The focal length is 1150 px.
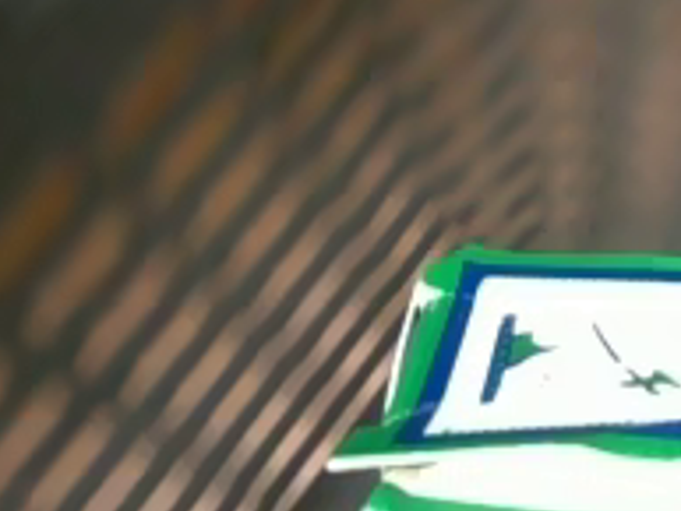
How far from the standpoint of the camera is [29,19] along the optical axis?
0.200m

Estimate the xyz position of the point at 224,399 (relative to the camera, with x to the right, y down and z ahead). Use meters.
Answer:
(-0.029, 0.038, 0.315)

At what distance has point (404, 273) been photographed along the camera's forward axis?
0.363 metres

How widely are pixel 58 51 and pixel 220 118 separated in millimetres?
49

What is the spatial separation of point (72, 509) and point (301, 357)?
7.8 cm

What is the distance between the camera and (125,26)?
21.6cm

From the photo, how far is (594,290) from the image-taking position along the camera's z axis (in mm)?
78

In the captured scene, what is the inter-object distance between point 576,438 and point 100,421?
0.221 meters

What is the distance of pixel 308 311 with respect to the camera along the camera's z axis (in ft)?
1.073

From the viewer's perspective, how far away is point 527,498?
0.203 ft

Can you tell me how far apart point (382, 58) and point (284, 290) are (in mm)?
66

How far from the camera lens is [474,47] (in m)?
0.305

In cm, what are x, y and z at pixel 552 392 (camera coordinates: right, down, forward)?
(1.3, 0.8, 6.9)

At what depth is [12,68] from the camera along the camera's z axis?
0.202 m

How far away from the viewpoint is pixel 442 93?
0.314 meters

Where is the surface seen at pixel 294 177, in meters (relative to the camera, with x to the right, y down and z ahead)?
(-0.010, -0.019, 0.285)
